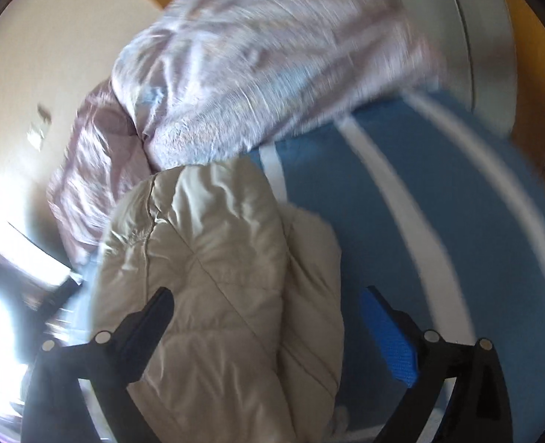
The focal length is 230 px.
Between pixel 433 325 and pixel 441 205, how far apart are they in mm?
109

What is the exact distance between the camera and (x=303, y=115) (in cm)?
31.0

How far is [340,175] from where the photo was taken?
251 millimetres

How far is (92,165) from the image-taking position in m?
0.411

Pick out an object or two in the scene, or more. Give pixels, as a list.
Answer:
- jacket (209, 292)

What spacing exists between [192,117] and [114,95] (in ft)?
0.774

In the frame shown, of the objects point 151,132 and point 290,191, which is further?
point 151,132

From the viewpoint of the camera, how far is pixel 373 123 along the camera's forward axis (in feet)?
0.897

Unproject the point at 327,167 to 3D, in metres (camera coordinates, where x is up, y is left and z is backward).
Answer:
(0.067, -0.067, -0.269)

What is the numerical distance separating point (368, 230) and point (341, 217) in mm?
32

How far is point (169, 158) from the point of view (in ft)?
1.279

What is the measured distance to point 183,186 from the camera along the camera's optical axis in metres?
0.191

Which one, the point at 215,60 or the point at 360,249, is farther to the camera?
the point at 215,60

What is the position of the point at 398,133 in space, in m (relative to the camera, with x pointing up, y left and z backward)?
(0.112, -0.161, -0.241)

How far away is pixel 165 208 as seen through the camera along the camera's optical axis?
188 mm

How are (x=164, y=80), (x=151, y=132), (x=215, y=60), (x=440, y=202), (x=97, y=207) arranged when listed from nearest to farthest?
1. (x=440, y=202)
2. (x=215, y=60)
3. (x=164, y=80)
4. (x=151, y=132)
5. (x=97, y=207)

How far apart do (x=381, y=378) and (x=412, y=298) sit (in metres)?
0.065

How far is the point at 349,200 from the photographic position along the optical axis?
0.739 feet
